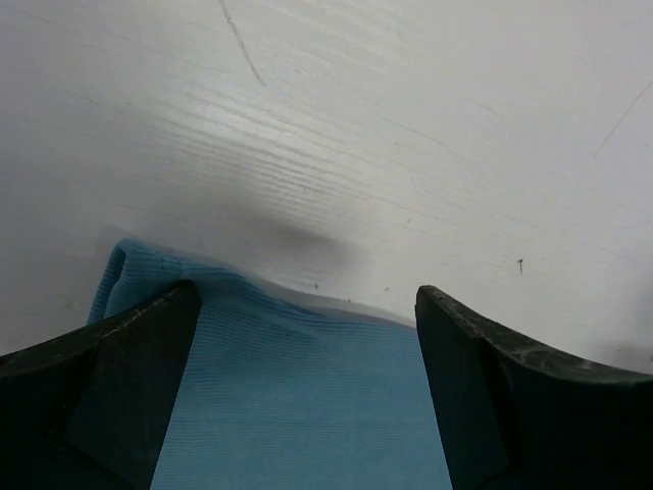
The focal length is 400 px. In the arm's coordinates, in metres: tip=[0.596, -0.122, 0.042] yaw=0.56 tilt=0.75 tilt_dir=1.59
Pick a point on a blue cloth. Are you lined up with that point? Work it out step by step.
Blue cloth: at (298, 398)
Spot straight below the gripper: (284, 276)
Offset right in the picture ≈ 0.006 m
Offset up in the picture ≈ -0.063 m
Picture right, in the arm's axes = (cos(yaw), sin(yaw)) = (cos(0.56), sin(0.56)) = (0.847, 0.531)
Picture up, in the arm's axes = (-sin(yaw), cos(yaw)) = (-0.531, 0.847)
Move = offset right × picture right + offset up × picture up = 0.006 × (0.847, 0.531) + (-0.063) × (-0.531, 0.847) = (0.039, -0.050) m
New position = tip + move = (0.596, -0.122) + (0.039, -0.050) = (0.635, -0.172) m
Distance to move = √(0.039² + (-0.050)²) = 0.063 m
Lined up (within 0.02 m)? 0.063 ≥ 0.02, so no
